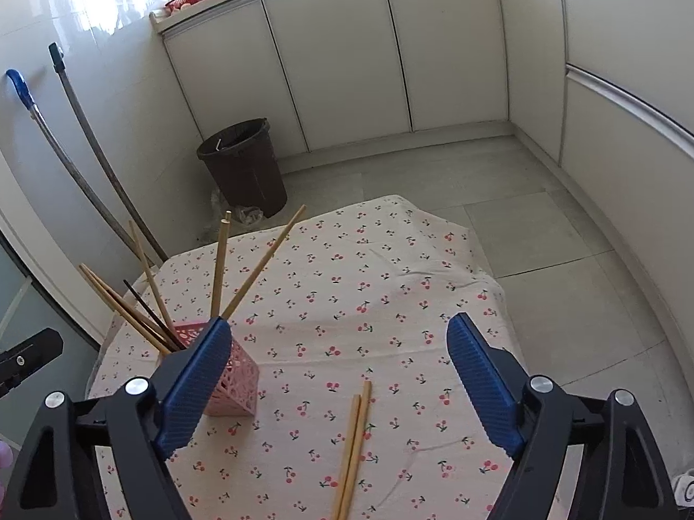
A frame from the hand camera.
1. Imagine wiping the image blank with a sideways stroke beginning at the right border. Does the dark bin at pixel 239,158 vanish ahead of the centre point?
No.
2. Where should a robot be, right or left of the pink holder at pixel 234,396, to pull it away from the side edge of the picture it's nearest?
Right.
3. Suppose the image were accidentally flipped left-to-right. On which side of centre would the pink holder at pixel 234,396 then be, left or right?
Right.
